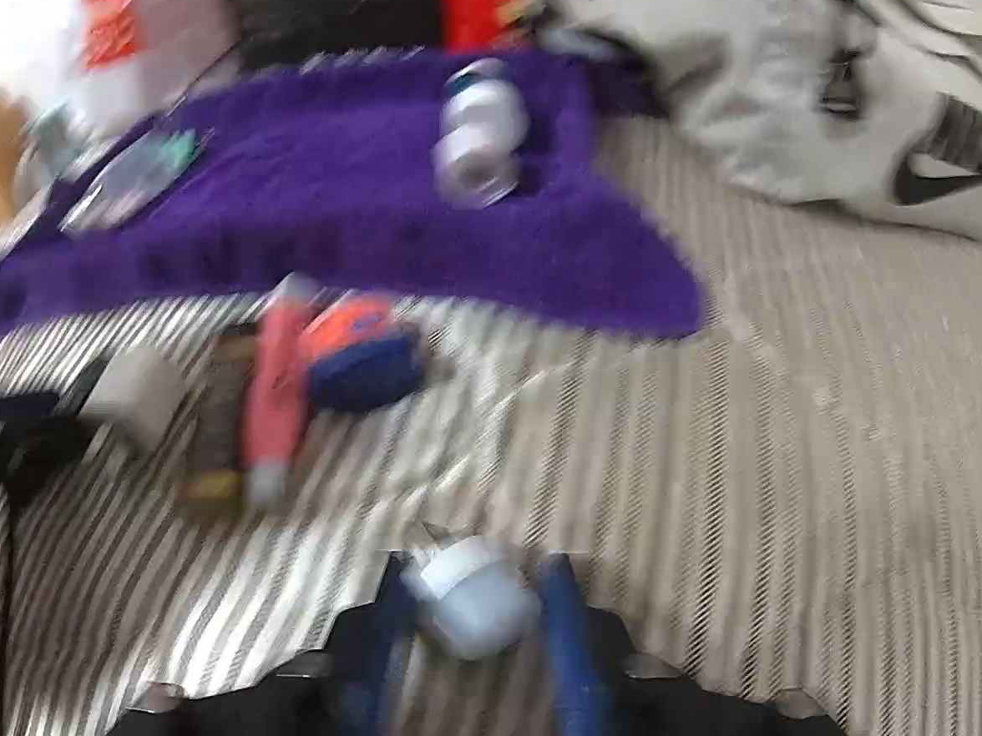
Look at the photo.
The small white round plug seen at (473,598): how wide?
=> ~25 millimeters
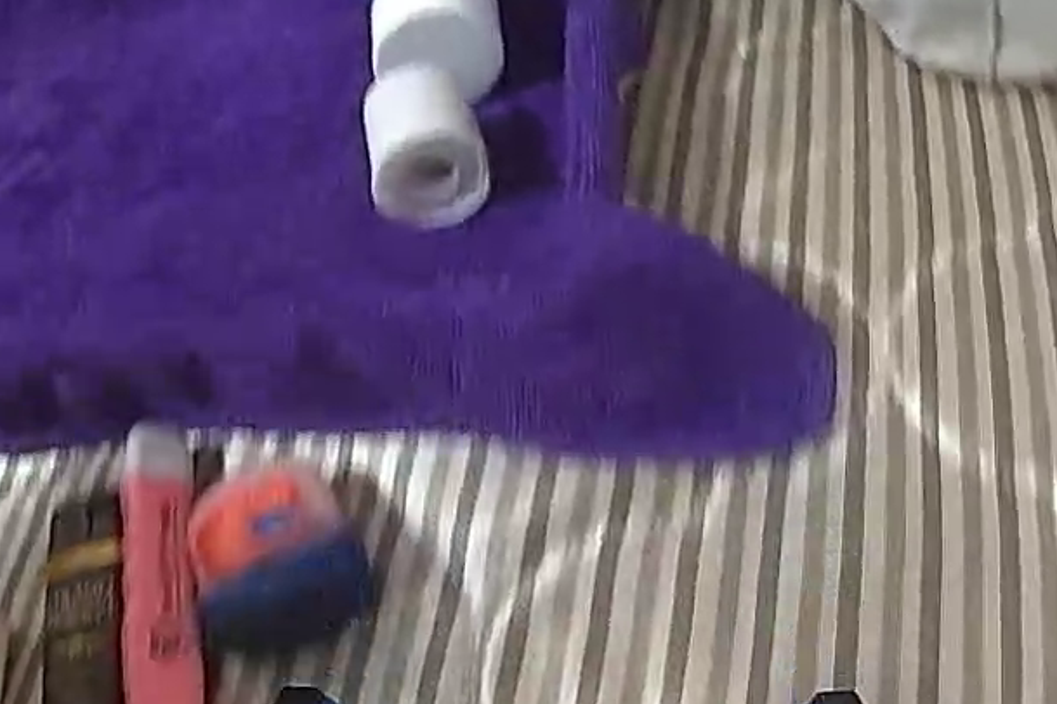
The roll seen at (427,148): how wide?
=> ~27 millimeters
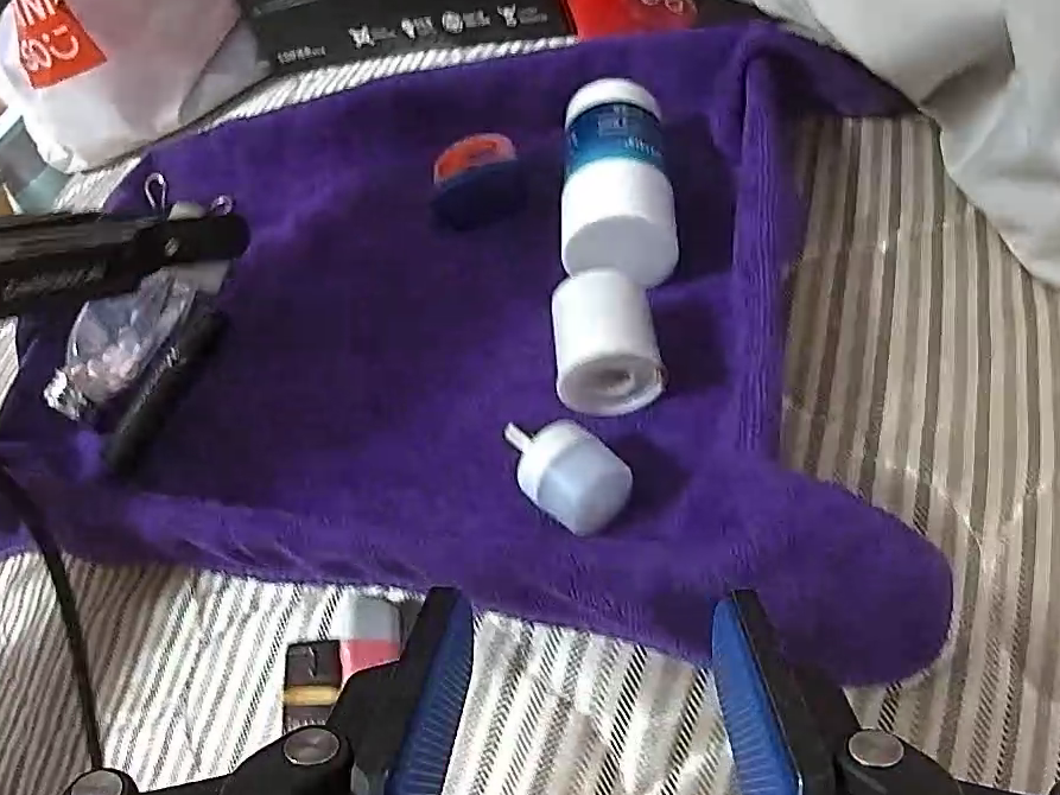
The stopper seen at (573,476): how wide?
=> ~30 millimeters
